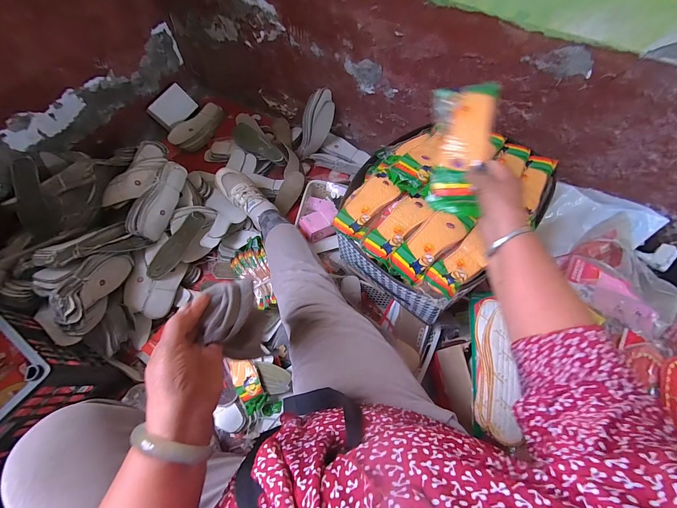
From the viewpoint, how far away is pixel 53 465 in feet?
1.037

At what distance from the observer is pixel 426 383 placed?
76.8 centimetres

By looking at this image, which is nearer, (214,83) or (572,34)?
(572,34)

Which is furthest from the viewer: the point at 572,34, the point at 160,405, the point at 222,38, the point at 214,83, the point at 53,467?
the point at 214,83

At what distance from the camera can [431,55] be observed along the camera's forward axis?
738 mm

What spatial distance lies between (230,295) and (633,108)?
37.10 inches

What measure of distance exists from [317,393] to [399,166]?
47.1cm

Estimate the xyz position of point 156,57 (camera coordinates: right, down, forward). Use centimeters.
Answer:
(-63.7, -68.7, 102.2)

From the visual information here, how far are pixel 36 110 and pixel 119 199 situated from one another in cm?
29.0

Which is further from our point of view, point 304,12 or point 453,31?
point 304,12

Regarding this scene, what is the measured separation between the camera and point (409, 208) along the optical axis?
0.610 metres

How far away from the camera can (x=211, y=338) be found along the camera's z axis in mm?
352

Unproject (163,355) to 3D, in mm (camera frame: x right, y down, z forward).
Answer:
(-170, 99, 284)

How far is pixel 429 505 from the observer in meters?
0.185

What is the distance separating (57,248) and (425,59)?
1.016 m

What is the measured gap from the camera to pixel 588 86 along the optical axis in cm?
65.9

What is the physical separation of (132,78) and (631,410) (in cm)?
137.1

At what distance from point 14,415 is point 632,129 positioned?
4.688ft

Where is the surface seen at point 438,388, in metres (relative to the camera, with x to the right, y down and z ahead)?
(0.258, 0.345, 0.752)

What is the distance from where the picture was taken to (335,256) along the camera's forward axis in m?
0.831

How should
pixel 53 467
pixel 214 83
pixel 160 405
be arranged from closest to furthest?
1. pixel 160 405
2. pixel 53 467
3. pixel 214 83

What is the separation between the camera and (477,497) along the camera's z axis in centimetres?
18.9

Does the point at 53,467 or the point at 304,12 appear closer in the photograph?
the point at 53,467
